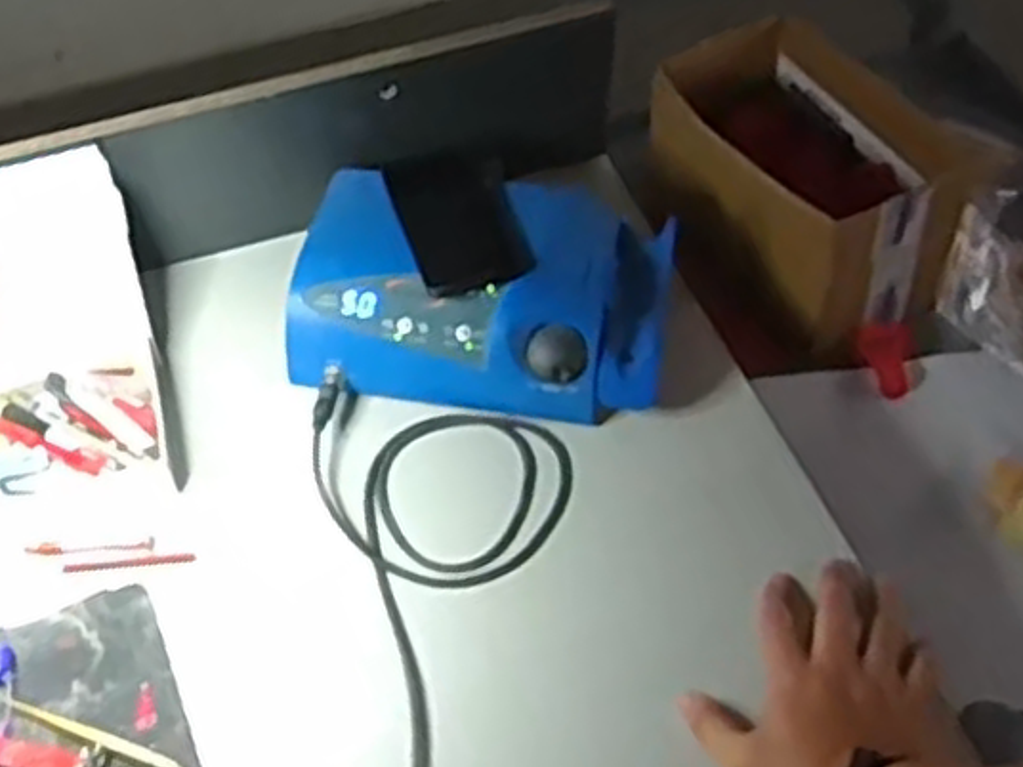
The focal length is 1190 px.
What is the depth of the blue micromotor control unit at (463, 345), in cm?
87.6
